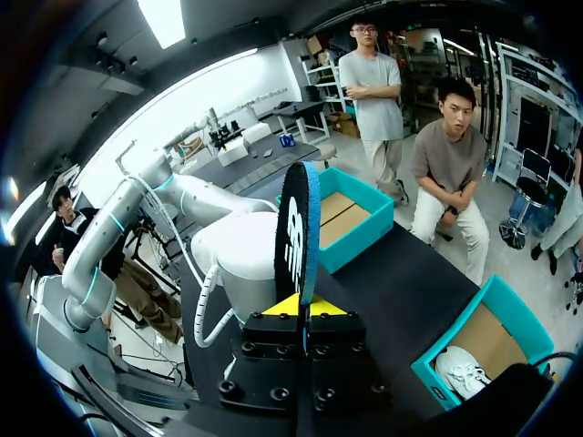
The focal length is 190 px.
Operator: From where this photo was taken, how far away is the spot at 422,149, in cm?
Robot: 84.4 cm.
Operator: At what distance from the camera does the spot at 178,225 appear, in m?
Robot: 1.269 m.
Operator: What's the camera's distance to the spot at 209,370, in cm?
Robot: 45.6 cm.
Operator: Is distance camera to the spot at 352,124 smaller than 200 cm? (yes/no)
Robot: No.
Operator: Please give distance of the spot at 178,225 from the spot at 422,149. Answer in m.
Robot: 1.734 m.
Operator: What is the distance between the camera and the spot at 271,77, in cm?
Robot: 363.9 cm.
